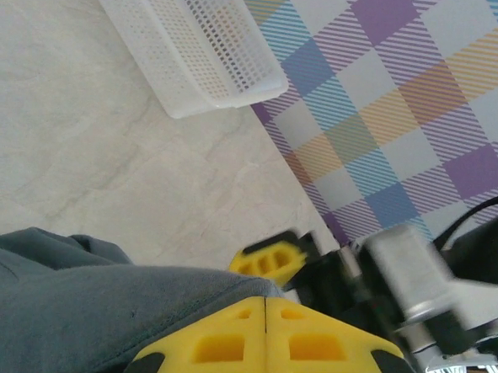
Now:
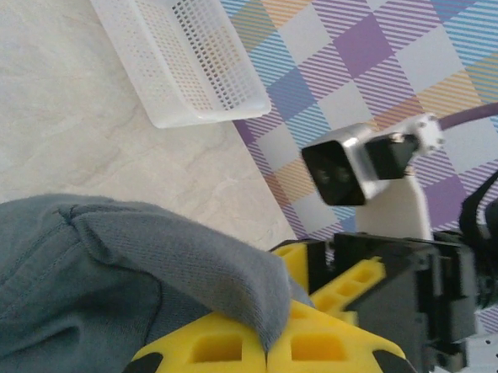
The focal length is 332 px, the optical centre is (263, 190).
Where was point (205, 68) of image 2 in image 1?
[215, 47]
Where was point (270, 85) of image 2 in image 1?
[285, 59]
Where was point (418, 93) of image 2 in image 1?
[447, 57]
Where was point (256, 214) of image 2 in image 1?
[279, 197]
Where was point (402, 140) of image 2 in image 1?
moved
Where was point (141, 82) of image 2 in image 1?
[152, 71]
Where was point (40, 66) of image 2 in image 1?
[48, 66]
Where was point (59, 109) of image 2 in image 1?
[73, 110]
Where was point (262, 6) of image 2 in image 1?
out of view
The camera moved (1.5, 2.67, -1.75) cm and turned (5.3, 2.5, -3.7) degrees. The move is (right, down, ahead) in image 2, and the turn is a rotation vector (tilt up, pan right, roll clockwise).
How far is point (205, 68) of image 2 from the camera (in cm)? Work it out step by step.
Match in image 1: (215, 47)
Lens distortion: small
Corrected for the turn = (215, 47) rotated by (-5.3, -2.5, 3.7) degrees = (210, 78)
Disparity in y = 78 - 68 = 10 px
Pixels from centre = 78 - 190 = -112 px
Depth = (focal length × move down - pixels from centre × move ahead) / disparity = (332 × 2.67 - (-112) × (-1.75)) / 10 = (886.44 - 196) / 10 = 690.44 / 10 = 69.0 cm
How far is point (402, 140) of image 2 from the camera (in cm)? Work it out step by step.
Match in image 1: it moved, so can't triangulate
Estimated depth ≈ 17.0 cm
